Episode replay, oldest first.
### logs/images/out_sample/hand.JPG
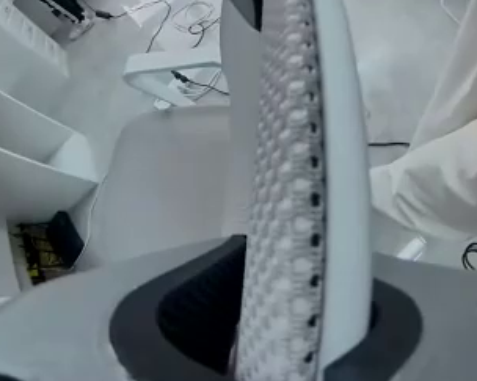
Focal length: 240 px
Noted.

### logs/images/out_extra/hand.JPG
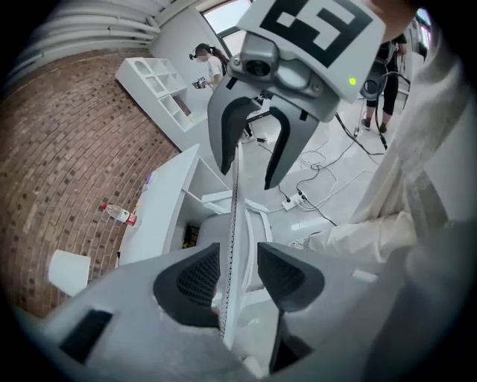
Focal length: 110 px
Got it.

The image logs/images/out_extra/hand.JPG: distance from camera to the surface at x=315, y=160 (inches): 42.7
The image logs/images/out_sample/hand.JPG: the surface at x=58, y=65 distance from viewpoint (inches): 52.1
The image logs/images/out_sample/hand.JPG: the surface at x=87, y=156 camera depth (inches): 46.1
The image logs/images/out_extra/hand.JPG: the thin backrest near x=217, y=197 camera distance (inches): 25.9
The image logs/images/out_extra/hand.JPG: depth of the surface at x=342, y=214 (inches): 27.8
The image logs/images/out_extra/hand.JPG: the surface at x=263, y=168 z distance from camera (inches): 53.5
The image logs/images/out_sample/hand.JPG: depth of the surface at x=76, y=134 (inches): 45.8
